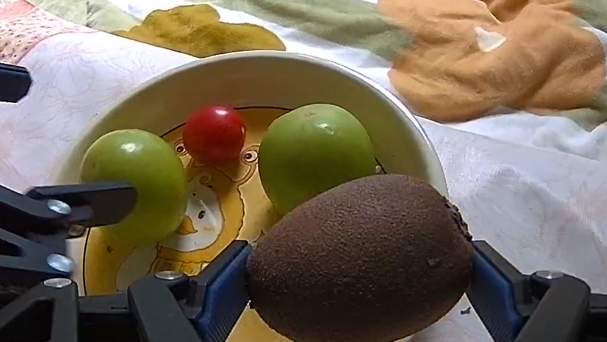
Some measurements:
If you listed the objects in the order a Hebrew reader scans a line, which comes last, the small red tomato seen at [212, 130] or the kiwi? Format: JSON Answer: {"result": "the small red tomato"}
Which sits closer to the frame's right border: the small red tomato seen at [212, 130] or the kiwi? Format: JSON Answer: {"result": "the kiwi"}
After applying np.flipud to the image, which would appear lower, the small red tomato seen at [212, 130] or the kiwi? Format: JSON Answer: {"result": "the small red tomato"}
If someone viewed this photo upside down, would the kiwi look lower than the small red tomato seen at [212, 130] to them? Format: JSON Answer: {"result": "no"}
